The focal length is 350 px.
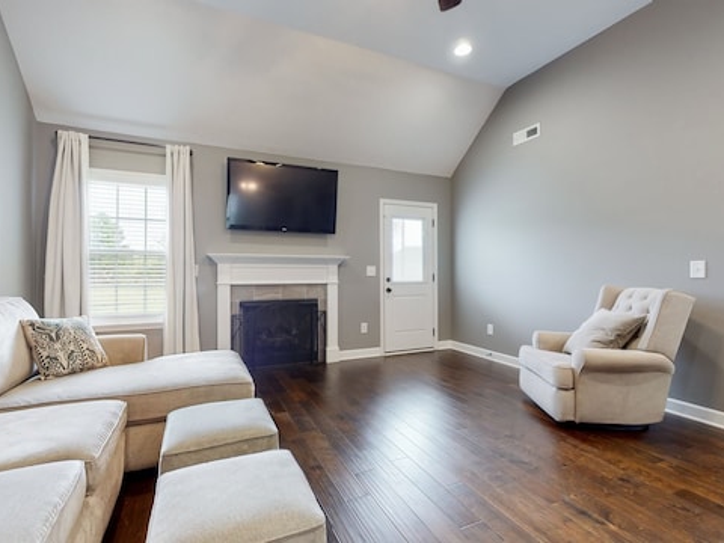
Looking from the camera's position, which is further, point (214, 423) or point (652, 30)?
point (652, 30)

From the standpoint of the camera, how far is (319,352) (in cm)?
446

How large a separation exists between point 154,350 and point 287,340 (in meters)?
1.43

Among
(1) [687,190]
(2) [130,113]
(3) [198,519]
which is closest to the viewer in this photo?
(3) [198,519]

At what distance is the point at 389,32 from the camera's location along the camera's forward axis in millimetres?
3268

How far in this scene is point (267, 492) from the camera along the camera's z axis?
3.46ft

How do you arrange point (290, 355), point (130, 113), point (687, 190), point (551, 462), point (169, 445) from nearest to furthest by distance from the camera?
point (169, 445) < point (551, 462) < point (687, 190) < point (130, 113) < point (290, 355)

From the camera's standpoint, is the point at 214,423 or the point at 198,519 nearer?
the point at 198,519

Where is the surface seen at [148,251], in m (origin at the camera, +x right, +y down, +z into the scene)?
(-2.32, -0.22, 3.72)

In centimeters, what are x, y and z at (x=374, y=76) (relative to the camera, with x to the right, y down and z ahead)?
(12, -209, 380)

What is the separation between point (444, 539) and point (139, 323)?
137 inches

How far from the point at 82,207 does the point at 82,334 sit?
70.1 inches

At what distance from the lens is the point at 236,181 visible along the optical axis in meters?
3.93

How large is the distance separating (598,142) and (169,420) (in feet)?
13.5

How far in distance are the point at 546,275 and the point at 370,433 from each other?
105 inches

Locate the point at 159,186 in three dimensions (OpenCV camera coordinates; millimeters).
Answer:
(-2211, -923, 3743)

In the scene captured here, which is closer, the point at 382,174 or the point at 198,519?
the point at 198,519

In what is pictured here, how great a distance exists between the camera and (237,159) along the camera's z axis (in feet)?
13.0

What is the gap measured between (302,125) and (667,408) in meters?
4.35

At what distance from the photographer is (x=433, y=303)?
5189mm

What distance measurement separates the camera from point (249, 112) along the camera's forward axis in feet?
12.4

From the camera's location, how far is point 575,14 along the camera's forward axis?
317 cm

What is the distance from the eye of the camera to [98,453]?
1303 mm
